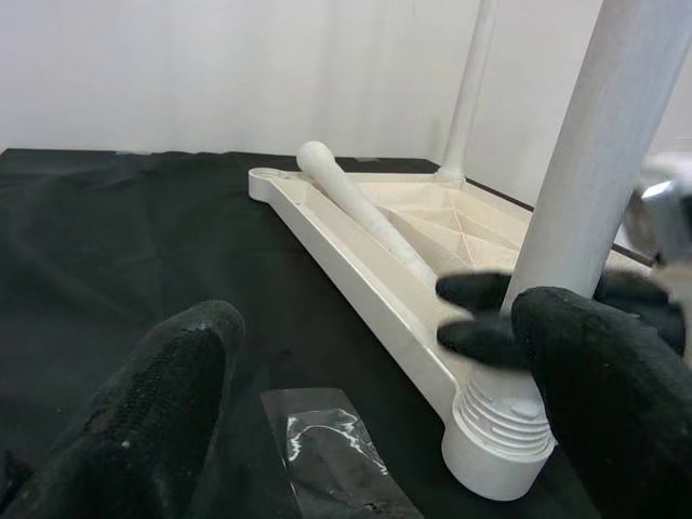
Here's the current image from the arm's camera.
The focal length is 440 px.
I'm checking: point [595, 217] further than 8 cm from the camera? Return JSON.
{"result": true}
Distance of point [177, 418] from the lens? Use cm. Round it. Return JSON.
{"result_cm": 7}
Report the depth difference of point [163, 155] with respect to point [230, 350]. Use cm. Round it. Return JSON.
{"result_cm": 60}
